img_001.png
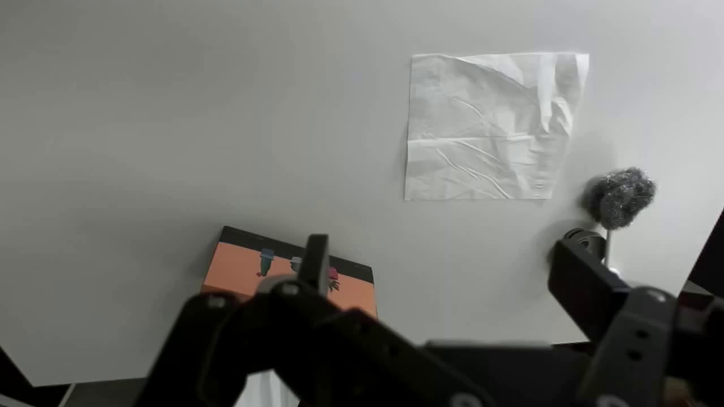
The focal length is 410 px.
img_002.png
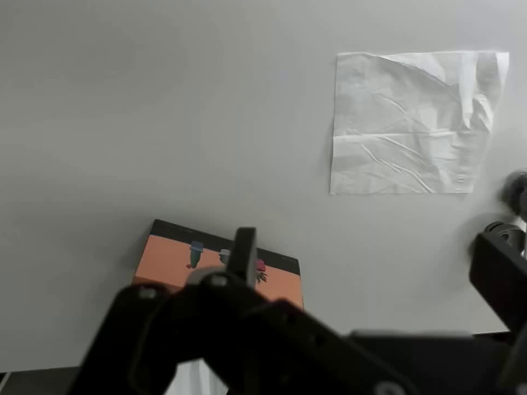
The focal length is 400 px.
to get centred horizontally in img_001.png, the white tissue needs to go left.
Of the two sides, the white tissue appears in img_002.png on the right.
